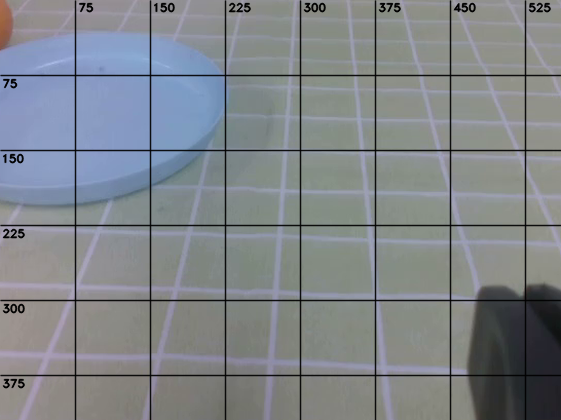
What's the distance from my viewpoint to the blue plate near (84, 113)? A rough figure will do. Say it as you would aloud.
four hundred thirty-two millimetres
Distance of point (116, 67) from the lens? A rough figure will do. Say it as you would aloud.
four hundred eighty millimetres
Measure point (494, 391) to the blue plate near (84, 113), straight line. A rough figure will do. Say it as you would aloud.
three hundred eighty-one millimetres
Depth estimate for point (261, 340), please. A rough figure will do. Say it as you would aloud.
two hundred eighty-nine millimetres
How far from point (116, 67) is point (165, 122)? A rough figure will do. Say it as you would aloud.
eighty-eight millimetres
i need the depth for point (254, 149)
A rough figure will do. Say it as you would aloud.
four hundred nine millimetres
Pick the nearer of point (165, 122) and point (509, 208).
point (509, 208)
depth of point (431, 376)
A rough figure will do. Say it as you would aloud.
two hundred seventy-four millimetres
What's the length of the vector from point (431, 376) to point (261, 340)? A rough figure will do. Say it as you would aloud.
seventy-eight millimetres
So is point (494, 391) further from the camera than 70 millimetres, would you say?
yes
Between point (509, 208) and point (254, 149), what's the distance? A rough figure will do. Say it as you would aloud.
one hundred sixty-two millimetres
